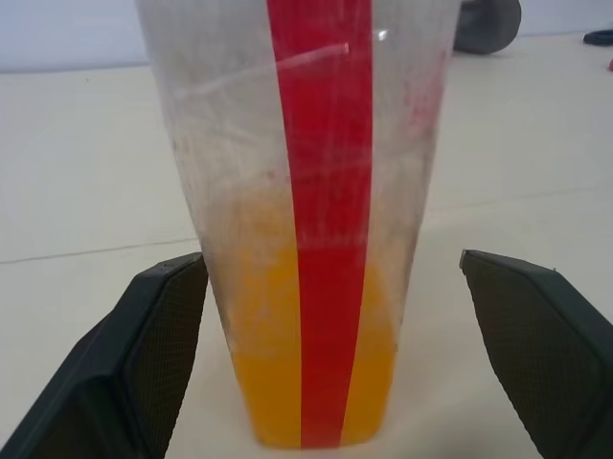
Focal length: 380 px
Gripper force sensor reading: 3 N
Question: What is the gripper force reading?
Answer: 3 N

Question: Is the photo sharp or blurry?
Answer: Blurry

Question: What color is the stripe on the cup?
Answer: Red

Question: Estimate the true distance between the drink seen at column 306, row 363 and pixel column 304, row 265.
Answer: About 1.0 in.

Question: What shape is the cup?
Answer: Tapered, narrower at the bottom

